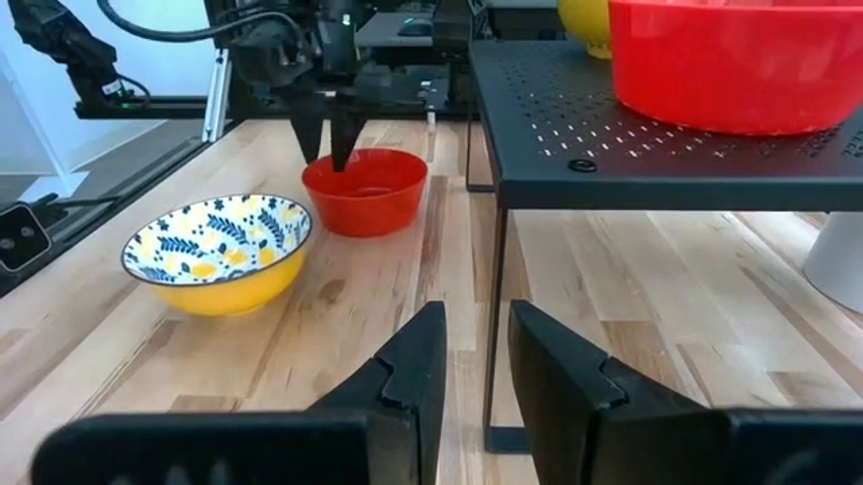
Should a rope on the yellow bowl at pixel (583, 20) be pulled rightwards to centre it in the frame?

No

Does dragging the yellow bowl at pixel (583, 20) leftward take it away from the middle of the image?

No

